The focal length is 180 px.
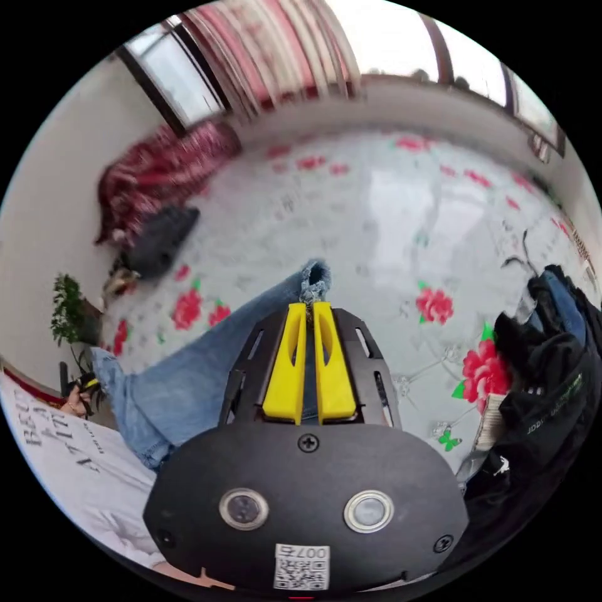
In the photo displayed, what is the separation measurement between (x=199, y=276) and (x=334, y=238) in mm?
455

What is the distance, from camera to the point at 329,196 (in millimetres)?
521

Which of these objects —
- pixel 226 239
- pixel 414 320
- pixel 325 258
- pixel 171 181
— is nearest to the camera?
pixel 414 320

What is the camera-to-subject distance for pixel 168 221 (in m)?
0.56

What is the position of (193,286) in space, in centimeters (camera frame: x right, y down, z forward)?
(-36.5, -7.1, 52.5)

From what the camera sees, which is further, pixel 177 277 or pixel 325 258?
pixel 177 277

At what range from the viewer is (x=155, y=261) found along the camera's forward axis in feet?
1.78

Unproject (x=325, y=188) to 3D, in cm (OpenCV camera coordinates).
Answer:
(8.5, -42.9, 54.6)

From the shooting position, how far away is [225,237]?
0.59 meters

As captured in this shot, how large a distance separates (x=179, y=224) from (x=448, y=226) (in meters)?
0.97

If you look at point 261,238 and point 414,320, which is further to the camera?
point 261,238

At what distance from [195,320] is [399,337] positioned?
1.714 feet

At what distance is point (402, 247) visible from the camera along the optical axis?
0.37 meters

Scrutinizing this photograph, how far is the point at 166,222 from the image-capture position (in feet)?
1.83

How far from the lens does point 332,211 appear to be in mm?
484

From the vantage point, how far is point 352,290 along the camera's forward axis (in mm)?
364

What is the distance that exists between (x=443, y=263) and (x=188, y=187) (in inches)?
57.98

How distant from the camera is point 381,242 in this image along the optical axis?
1.291ft

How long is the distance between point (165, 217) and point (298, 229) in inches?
23.93

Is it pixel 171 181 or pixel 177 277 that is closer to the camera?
pixel 177 277

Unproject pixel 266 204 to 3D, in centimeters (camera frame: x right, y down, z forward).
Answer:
(-13.5, -39.4, 59.9)

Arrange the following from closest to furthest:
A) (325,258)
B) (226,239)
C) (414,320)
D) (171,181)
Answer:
(414,320), (325,258), (226,239), (171,181)

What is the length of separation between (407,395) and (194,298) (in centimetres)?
60.8
